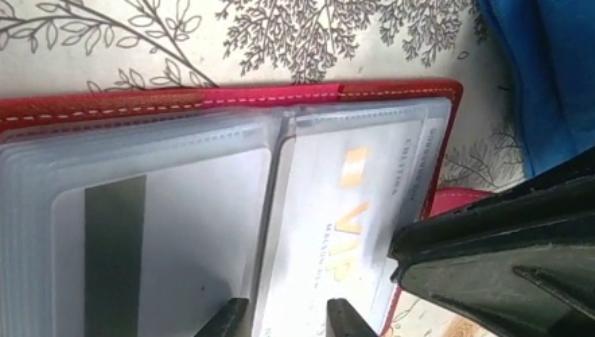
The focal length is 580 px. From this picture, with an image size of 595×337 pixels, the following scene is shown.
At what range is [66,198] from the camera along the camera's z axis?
0.105m

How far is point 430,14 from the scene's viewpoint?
0.173 meters

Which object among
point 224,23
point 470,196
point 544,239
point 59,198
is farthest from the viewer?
point 470,196

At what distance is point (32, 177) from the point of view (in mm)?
100

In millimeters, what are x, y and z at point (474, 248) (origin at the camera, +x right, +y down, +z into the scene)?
(53, 24, 172)

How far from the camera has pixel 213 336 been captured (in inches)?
4.27

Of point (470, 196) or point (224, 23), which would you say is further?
point (470, 196)

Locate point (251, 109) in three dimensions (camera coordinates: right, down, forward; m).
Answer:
(-0.011, -0.014, 0.140)

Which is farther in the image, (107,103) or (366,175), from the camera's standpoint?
(366,175)

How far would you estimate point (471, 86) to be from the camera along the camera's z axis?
0.204m

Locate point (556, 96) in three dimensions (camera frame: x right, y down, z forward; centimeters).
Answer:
(9.6, -2.6, 21.7)

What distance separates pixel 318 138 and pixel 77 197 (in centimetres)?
6.7

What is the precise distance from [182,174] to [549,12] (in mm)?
126

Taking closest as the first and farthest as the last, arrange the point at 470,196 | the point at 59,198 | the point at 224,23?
1. the point at 59,198
2. the point at 224,23
3. the point at 470,196

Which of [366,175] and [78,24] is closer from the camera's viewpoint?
[78,24]

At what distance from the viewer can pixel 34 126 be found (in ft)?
0.350

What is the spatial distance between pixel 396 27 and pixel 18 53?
0.101 meters

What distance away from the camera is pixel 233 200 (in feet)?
0.458

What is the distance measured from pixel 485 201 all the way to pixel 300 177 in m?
0.067

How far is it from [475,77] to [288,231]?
0.297 feet

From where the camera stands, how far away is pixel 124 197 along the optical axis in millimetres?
115

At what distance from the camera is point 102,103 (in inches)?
4.50

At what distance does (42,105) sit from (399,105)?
10.1 centimetres
